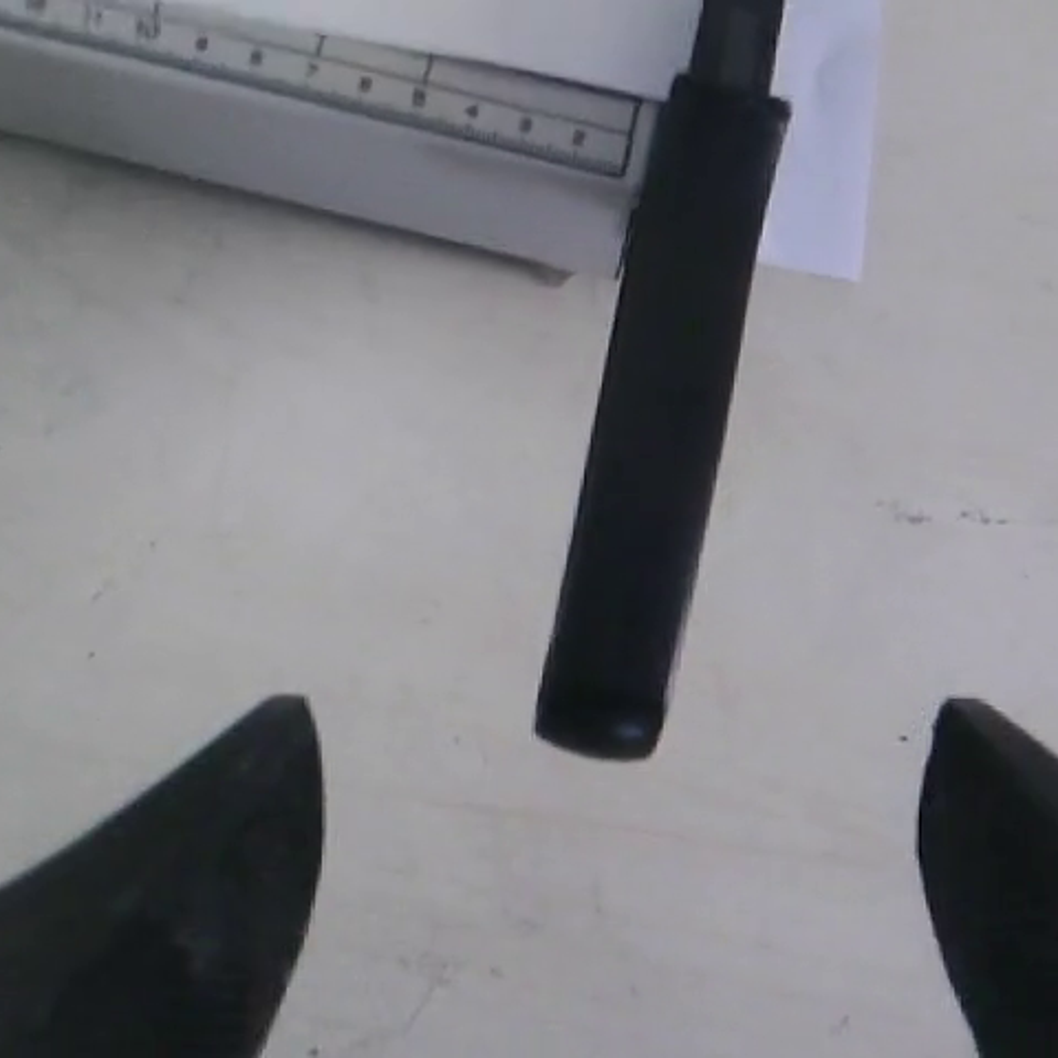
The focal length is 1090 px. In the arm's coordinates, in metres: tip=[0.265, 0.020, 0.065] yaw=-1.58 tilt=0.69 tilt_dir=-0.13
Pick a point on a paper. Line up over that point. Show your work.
Paper: pixel (627, 45)
Where the gripper would land: (572, 813)
Gap right in the image ≈ 0.004 m
Gap up in the image ≈ 0.141 m
Image right, in the arm's axes = (cos(yaw), sin(yaw)) = (cos(-1.58), sin(-1.58)) = (-0.009, -1.000)
Image up, in the arm's axes = (-sin(yaw), cos(yaw)) = (1.000, -0.009)
Move = gap right × image right + gap up × image up = 0.004 × (-0.009, -1.000) + 0.141 × (1.000, -0.009) = (0.141, -0.005) m
New position = tip + move = (0.265, 0.020) + (0.141, -0.005) = (0.406, 0.015) m
Length of the move = √(0.141² + (-0.005)²) = 0.141 m
Lined up to begin with (within 0.02 m)? 0.141 ≥ 0.02, so no
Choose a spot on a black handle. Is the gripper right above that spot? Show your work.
Black handle: pixel (679, 318)
Where the gripper would land: (572, 813)
Gap right in the image ≈ 0.008 m
Gap up in the image ≈ 0.066 m
Image right, in the arm's axes = (cos(yaw), sin(yaw)) = (cos(-1.58), sin(-1.58)) = (-0.009, -1.000)
Image up, in the arm's axes = (-sin(yaw), cos(yaw)) = (1.000, -0.009)
Move = gap right × image right + gap up × image up = 0.008 × (-0.009, -1.000) + 0.066 × (1.000, -0.009) = (0.066, -0.009) m
New position = tip + move = (0.265, 0.020) + (0.066, -0.009) = (0.331, 0.011) m
Length of the move = √(0.066² + (-0.009)²) = 0.067 m
Lined up (within 0.02 m)? 0.067 ≥ 0.02, so no
